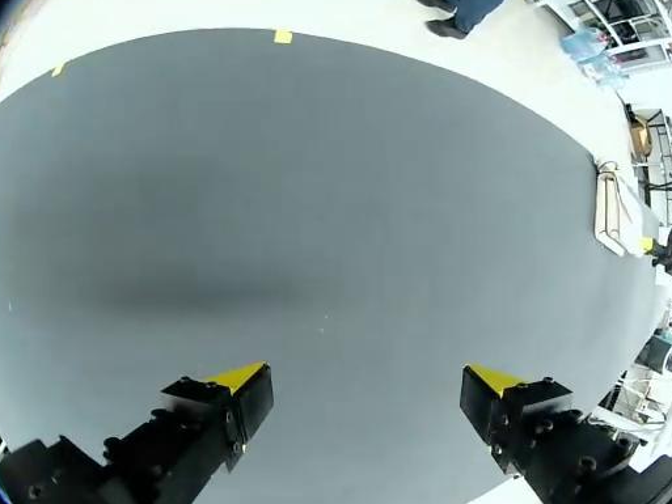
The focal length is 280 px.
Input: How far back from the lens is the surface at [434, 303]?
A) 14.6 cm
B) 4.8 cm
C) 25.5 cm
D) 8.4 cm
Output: C
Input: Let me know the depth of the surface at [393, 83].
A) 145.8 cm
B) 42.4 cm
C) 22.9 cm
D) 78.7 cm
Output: C
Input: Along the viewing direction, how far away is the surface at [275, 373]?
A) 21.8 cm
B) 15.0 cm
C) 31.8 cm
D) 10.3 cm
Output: A
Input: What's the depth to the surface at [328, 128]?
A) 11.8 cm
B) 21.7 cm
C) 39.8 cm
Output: B
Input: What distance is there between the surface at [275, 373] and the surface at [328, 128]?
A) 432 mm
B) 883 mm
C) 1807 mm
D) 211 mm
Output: D
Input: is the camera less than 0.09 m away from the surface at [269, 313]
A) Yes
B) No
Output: B
